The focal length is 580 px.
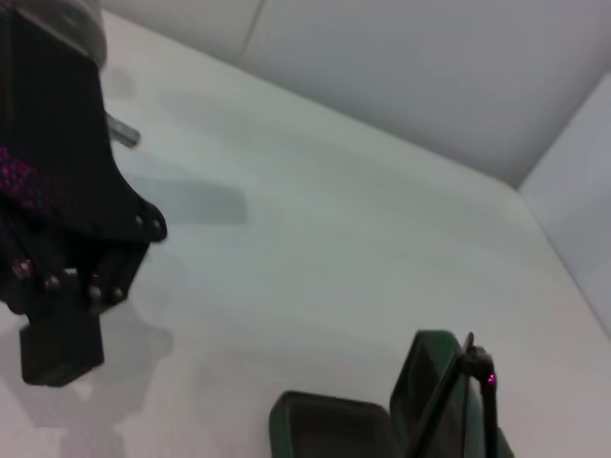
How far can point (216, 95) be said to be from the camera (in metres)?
0.612

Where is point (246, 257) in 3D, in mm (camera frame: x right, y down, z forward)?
(-49, 20, 438)

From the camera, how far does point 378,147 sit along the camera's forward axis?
0.715 metres

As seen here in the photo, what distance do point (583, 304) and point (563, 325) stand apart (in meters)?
0.088

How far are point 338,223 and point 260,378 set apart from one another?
211 millimetres

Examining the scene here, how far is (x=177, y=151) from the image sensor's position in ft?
1.639

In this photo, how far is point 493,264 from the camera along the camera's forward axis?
62.6cm

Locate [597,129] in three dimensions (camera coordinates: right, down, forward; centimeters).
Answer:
(35.5, -12.6, 72.6)

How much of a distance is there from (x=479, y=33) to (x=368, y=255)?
35.2 centimetres

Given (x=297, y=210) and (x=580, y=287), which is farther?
(x=580, y=287)

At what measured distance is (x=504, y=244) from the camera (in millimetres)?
681

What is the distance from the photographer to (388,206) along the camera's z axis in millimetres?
610

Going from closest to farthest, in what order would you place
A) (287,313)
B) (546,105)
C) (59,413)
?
(59,413), (287,313), (546,105)

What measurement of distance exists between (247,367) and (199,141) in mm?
244

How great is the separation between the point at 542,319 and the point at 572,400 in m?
0.103

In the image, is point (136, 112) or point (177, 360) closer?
point (177, 360)

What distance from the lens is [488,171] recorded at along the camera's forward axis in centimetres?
84.8

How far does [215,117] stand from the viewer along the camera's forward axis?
1.887 ft

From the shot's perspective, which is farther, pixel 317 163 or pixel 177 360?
pixel 317 163

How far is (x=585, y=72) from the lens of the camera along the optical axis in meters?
0.745

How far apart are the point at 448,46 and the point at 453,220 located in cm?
22.0

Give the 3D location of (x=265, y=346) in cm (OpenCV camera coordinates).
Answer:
(-3.0, 7.6, 38.0)

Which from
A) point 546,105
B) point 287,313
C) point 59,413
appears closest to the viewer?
point 59,413
